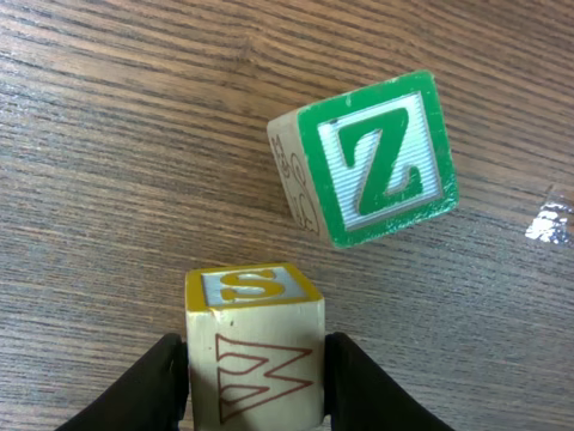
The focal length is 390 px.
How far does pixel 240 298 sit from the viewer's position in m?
0.08

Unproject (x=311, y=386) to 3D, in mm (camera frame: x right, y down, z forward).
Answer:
(5, 37, 84)

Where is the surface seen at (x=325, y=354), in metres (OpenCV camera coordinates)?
(0.009, 0.032, 0.089)

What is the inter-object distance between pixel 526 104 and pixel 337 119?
0.256 feet

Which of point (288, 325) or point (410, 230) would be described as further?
point (410, 230)

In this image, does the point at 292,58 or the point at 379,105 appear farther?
the point at 292,58

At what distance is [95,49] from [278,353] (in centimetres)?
8.5

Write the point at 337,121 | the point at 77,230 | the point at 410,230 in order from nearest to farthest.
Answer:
the point at 337,121 → the point at 77,230 → the point at 410,230

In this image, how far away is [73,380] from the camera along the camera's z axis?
0.338 feet

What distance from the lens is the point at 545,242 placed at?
0.13 meters

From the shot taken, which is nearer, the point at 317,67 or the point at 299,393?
the point at 299,393

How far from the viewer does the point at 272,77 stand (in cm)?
10.4

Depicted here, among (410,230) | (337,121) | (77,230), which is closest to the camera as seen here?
(337,121)

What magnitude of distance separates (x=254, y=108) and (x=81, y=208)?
52mm

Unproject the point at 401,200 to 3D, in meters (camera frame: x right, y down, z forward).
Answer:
(0.024, -0.003, 0.083)

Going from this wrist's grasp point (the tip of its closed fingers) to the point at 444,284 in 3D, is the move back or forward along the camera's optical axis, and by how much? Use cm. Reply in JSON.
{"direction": "forward", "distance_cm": 3.0}

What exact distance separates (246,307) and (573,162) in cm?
11.6

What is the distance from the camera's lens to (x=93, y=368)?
0.10 metres

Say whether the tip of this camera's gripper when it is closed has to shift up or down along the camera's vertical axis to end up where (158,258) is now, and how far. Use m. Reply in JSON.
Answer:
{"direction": "up", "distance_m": 0.022}

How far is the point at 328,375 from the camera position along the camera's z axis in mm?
89

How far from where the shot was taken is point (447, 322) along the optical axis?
127mm

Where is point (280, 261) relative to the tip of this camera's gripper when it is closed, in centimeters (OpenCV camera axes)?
(0.6, -2.1, 1.7)

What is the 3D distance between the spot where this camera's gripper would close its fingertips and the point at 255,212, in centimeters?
3.7

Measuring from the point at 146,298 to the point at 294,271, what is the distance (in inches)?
1.65

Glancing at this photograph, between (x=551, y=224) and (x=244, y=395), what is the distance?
112 mm

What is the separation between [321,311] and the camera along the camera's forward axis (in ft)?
0.27

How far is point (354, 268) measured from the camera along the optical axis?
0.12 meters
